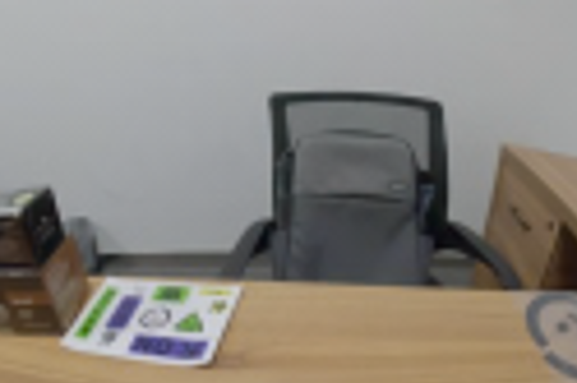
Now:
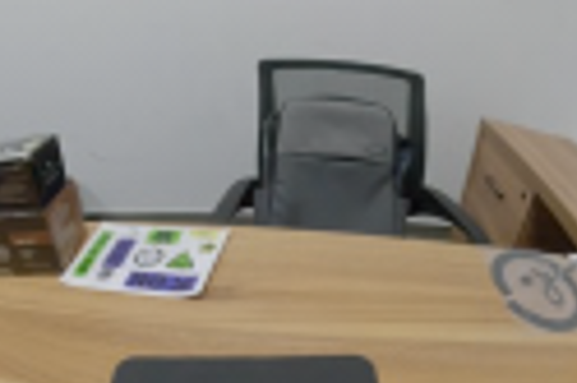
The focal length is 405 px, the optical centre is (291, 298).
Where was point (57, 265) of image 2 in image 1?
[58, 326]
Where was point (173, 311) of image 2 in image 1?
[181, 382]
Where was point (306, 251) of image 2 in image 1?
[326, 308]
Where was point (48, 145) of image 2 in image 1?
[42, 199]
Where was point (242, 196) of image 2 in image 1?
[257, 241]
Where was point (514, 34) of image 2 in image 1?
[529, 53]
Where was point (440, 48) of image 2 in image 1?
[455, 72]
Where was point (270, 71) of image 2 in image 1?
[282, 105]
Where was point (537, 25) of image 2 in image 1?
[551, 42]
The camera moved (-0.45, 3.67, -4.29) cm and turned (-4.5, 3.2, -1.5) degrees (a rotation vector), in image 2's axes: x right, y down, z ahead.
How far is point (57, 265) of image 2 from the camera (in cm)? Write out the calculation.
Match in image 1: (58, 326)
Lens distortion: too large to triangulate
Depth by eye ≈ 45.9 cm
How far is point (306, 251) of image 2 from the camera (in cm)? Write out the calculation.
Match in image 1: (326, 308)
Lens distortion: small
Corrected for the turn = (326, 308) rotated by (4.5, -3.2, 1.5) degrees = (303, 277)
Parallax in y = 277 - 251 = 26 px
Pixels from centre = 277 - 298 = -21 px
Depth = (focal length * move down - pixels from centre * move ahead) / parallax = (405 * 3.67 - (-21) * (-4.29)) / 26 = (1486.35 - 90.09) / 26 = 1396.26 / 26 = 53.7 cm
